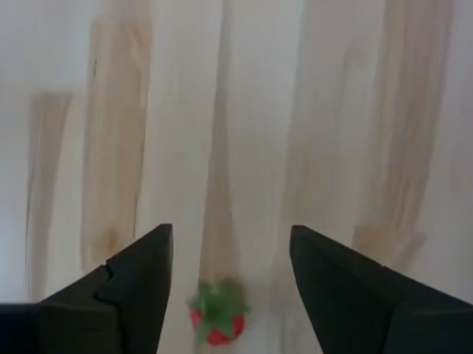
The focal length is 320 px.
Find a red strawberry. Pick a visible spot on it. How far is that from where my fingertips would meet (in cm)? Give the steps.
Where the fingertips would meet: at (232, 238), depth: about 11.0 cm
Red strawberry: at (219, 315), depth: about 21.4 cm
Ahead = object depth - fingertip depth = 21.4 - 11.0 = 10.4 cm
Right of the fingertips: about 0.1 cm
Down from the fingertips: about 7.0 cm
Straight-line distance = sqrt(ahead^2 + right^2 + down^2) = sqrt(10.4^2 + 0.1^2 + 7.0^2) = 12.5 cm
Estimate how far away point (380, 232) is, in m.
0.20
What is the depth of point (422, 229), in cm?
19.2
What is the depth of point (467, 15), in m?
0.18
